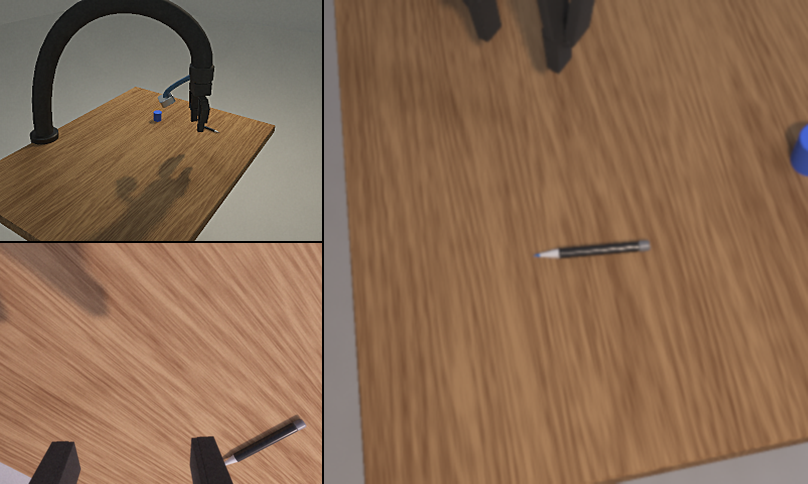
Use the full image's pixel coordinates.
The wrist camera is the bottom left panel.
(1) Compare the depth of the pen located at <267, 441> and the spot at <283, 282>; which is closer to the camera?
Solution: I'd say the spot at <283, 282>.
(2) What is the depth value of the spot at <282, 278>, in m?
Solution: Close to 0.162 m.
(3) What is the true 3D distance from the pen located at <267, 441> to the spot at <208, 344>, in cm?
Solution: Somewhere around 11.1 cm.
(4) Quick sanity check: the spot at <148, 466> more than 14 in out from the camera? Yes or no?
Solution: no
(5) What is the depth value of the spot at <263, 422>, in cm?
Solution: 21.9 cm or so.
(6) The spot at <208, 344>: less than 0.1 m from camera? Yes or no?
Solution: no
